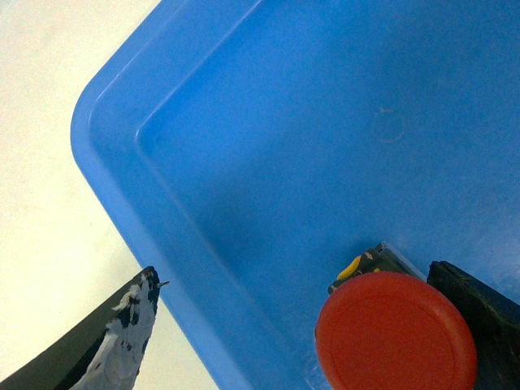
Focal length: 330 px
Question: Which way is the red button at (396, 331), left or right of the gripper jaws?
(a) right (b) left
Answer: a

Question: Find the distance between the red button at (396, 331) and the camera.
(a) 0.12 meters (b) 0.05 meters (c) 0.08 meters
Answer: c

